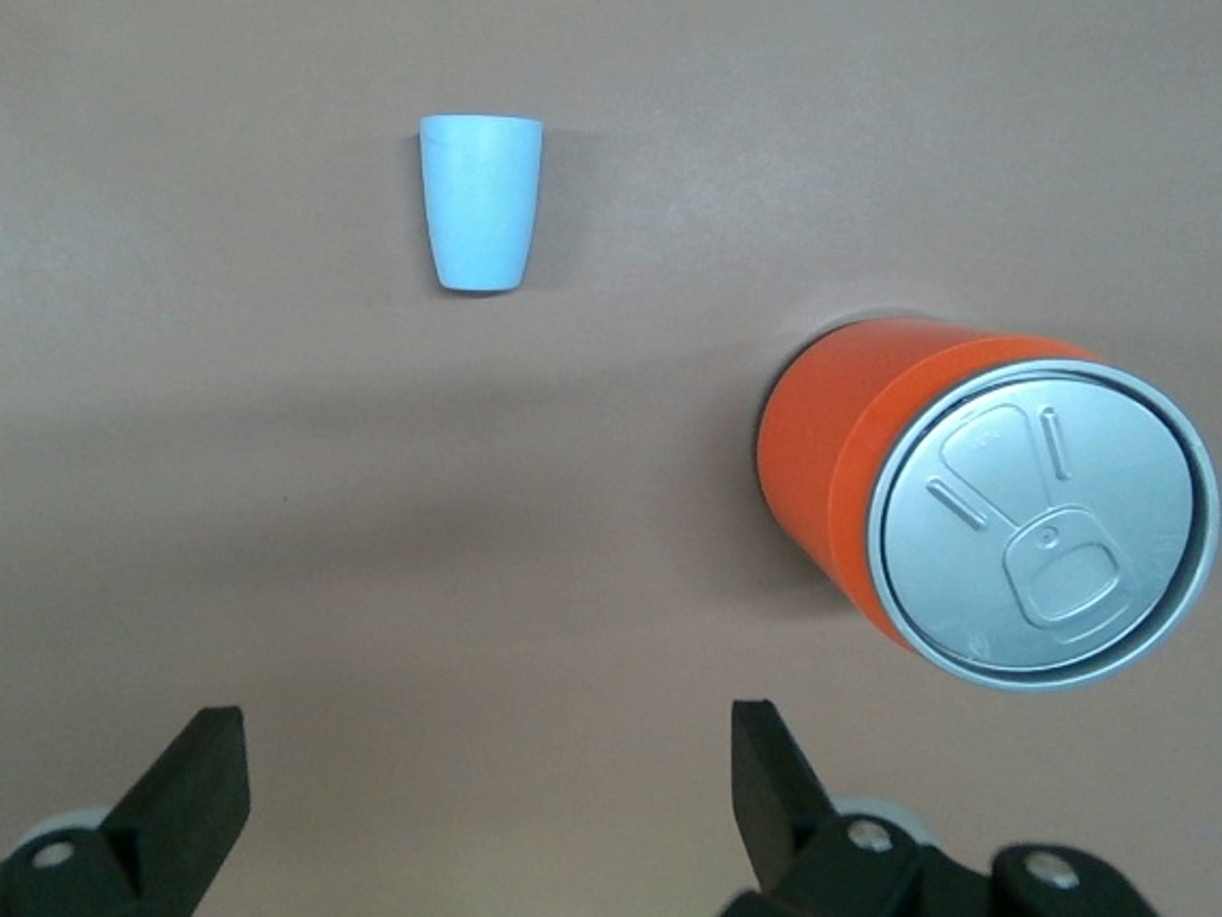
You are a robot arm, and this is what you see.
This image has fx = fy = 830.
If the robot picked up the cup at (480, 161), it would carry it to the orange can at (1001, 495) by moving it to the right in the frame.
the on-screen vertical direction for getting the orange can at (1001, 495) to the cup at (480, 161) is up
